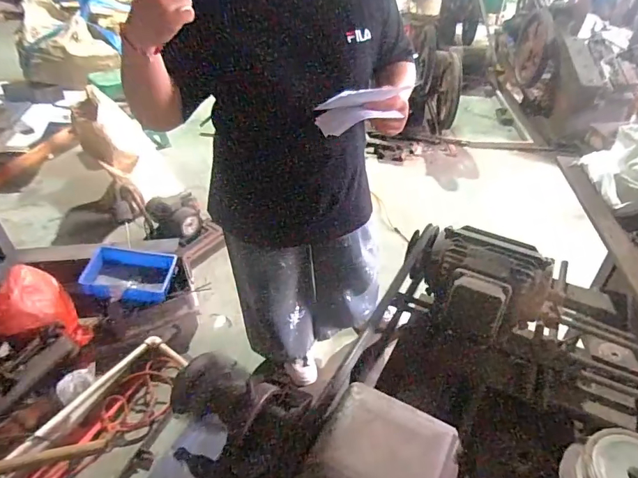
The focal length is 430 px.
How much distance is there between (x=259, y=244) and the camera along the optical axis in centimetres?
131.7

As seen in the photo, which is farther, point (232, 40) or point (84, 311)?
point (84, 311)

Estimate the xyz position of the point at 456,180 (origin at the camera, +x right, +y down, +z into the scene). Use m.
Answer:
(0.910, -0.385, 2.779)

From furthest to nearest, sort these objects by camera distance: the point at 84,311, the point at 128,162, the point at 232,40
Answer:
the point at 128,162
the point at 84,311
the point at 232,40

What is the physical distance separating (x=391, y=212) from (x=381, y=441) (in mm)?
2523

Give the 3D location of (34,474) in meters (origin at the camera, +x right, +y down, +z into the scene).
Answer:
(-0.861, 0.717, 1.398)

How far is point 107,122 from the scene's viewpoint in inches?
94.65

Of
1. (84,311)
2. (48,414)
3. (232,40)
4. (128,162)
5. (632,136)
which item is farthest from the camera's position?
(128,162)

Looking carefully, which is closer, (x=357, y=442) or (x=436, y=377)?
(x=357, y=442)

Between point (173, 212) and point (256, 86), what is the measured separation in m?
1.512

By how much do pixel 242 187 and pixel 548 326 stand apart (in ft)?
2.817

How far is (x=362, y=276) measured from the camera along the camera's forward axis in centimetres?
141.0

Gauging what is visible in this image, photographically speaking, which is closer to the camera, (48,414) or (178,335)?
(48,414)

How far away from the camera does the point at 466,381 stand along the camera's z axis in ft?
2.858

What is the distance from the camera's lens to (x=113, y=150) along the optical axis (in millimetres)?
2455

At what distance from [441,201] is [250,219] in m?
1.814

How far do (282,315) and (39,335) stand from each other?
84.6 cm

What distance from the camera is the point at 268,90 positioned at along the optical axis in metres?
1.085

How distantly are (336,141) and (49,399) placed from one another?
51.02 inches

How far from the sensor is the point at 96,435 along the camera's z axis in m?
1.466

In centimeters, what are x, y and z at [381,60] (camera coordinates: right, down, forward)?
(14.5, -40.8, 97.5)

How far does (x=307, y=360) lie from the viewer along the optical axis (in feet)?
5.574

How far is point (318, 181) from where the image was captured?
1.218 metres
